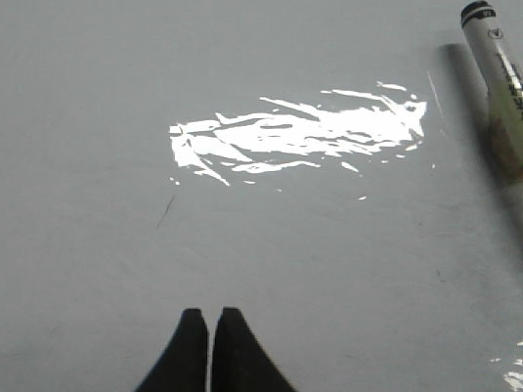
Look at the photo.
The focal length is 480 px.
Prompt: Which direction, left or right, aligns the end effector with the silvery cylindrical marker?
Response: Right.

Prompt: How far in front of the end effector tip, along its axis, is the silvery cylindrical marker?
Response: 125 millimetres.

